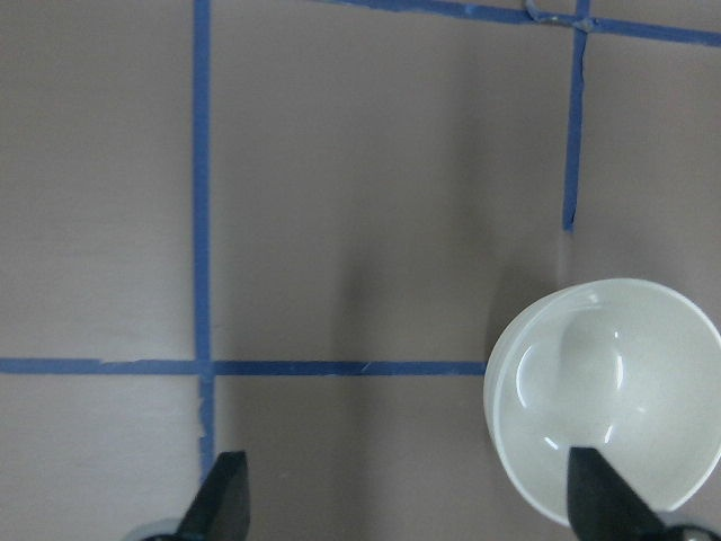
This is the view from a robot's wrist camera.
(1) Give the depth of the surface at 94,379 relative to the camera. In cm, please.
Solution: 34
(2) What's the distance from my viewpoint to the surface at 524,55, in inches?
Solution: 14
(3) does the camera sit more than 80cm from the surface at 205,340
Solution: No
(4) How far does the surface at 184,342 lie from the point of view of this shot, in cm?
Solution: 35
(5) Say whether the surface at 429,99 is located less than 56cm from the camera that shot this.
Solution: Yes
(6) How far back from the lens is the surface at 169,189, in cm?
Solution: 33
